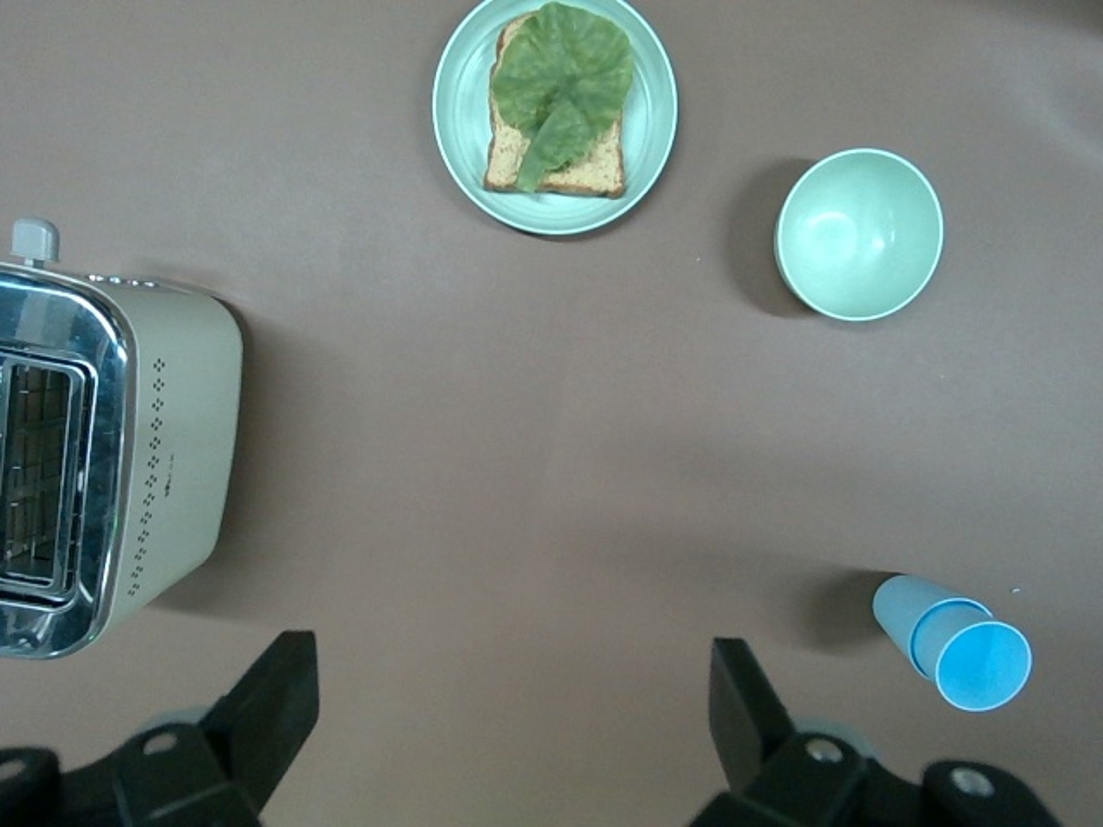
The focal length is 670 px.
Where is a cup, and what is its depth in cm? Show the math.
Position in the image: (974, 655)
Edges: (924, 673), (977, 601)
Apparent size = √((977 − 924)² + (673 − 601)²) = 89 px
Real size ≈ 7.4 cm
Depth = focal length × real size ÷ apparent size = 670 × 7.4 ÷ 89 = 55.7 cm
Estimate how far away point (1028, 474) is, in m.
0.620
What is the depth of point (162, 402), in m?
0.448
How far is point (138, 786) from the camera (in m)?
0.096
